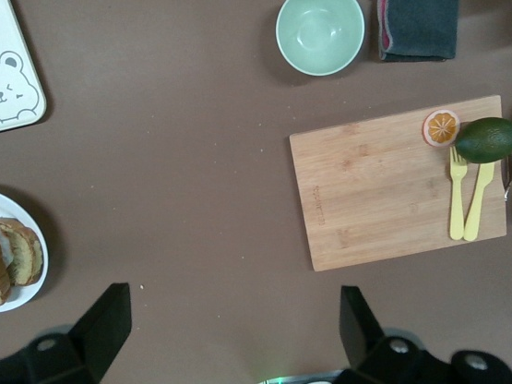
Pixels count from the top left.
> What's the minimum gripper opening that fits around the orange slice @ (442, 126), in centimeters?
~5.9 cm
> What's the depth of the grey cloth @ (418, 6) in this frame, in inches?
~19.9 in
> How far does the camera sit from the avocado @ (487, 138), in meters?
~0.496 m
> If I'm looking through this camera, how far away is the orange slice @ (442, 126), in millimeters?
~545 mm
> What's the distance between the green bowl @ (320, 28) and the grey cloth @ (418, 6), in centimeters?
~14.2 cm
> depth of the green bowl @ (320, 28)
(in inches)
~20.3 in
